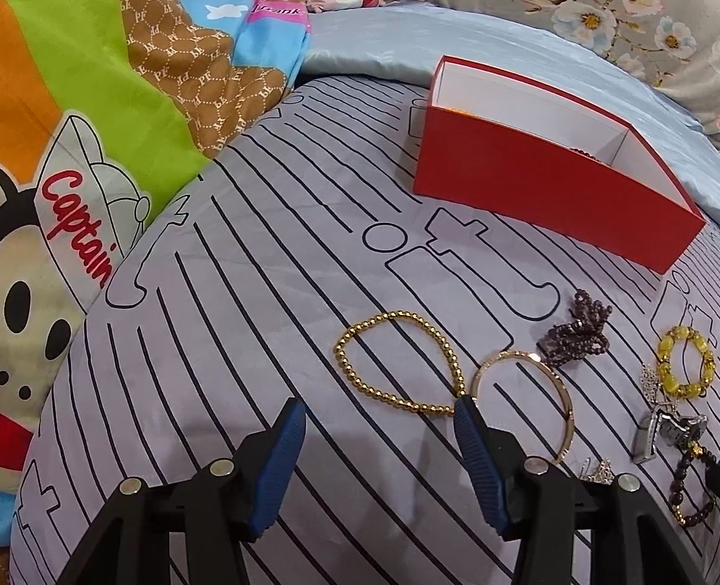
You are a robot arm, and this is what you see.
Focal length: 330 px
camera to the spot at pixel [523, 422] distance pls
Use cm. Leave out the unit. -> 13.1
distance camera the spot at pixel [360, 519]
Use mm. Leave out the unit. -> 107
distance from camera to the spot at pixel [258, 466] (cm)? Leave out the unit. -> 7.5
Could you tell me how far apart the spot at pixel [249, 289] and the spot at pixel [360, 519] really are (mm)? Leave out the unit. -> 121
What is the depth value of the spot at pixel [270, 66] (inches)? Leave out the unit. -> 12.7
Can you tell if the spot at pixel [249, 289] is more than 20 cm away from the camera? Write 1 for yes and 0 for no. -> 0
